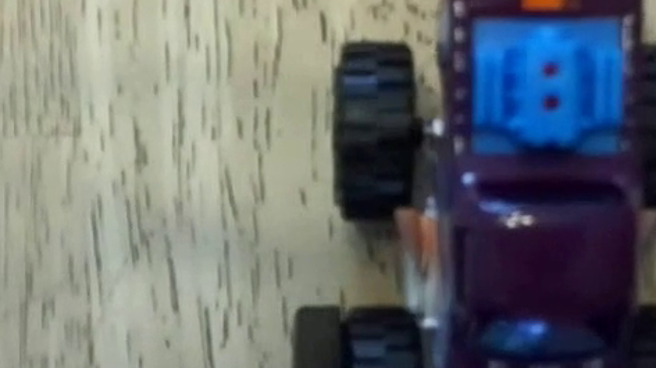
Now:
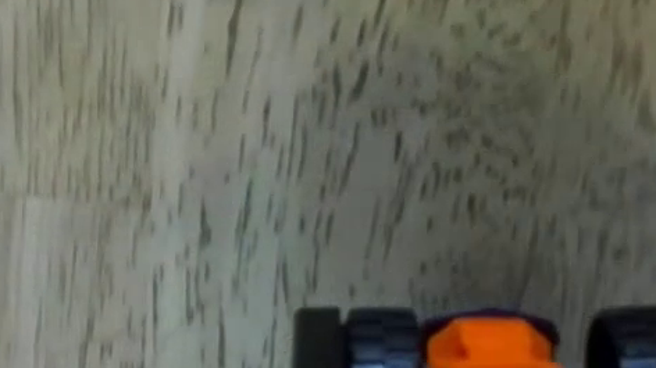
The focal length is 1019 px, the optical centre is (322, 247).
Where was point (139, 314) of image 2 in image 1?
[80, 261]
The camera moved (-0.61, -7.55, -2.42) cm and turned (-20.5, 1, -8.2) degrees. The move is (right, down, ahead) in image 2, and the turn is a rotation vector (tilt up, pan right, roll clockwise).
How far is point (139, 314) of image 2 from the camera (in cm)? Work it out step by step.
Match in image 1: (80, 261)
Lens distortion: small
Without the rotation = (80, 261) rotated by (20.5, -1, 8.2) degrees = (72, -158)
Disparity in y = -158 − 314 = -472 px
Pixels from centre = -158 − 247 = -405 px
Depth = (focal length × move down − pixels from centre × move ahead) ÷ disparity = (1019 × (-7.55) − (-405) × (-2.42)) ÷ (-472) = (-7693.45 − 980.1) ÷ (-472) = -8673.55 ÷ (-472) = 18.4 cm
